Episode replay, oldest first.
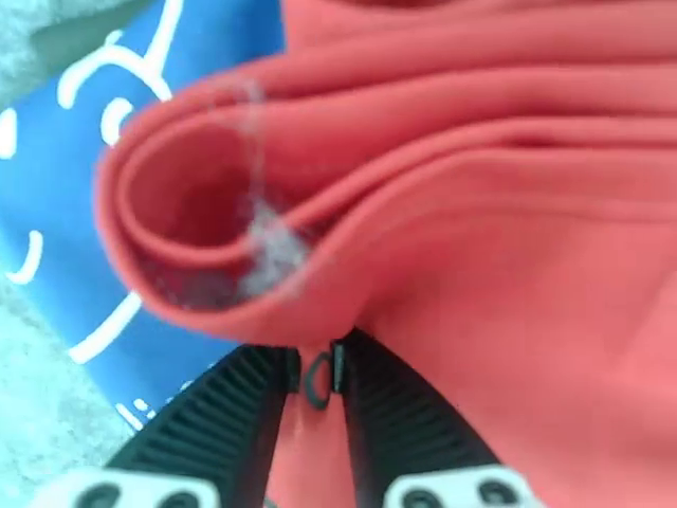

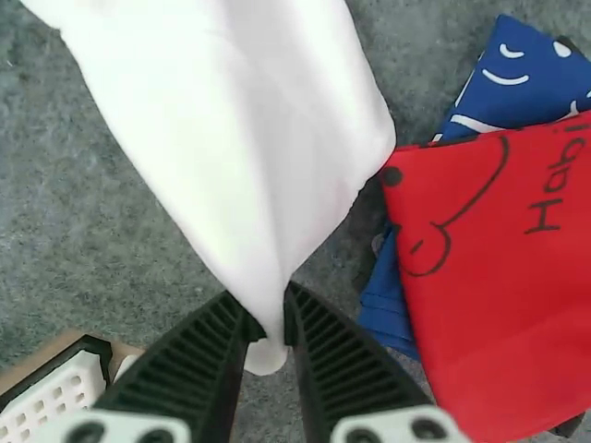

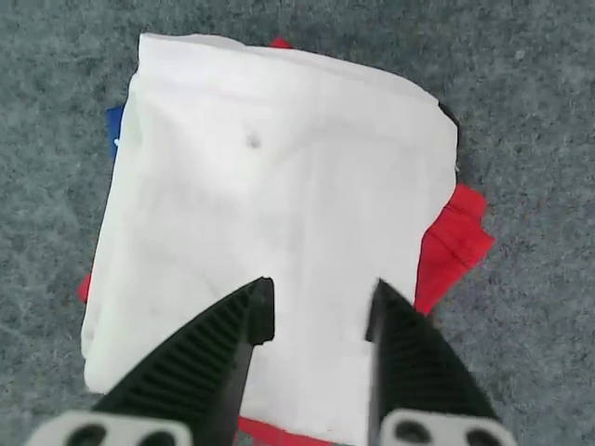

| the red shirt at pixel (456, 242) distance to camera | 8.3 in |
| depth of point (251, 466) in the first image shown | 3.4 in |
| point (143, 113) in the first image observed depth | 3.6 in |
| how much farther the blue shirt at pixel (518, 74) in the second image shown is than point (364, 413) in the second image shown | 4.6 in |
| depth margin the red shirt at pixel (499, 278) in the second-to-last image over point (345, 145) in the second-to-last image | 1.4 in |
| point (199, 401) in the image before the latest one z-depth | 3.3 in |
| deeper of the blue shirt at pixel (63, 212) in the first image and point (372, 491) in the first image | the blue shirt at pixel (63, 212) in the first image |
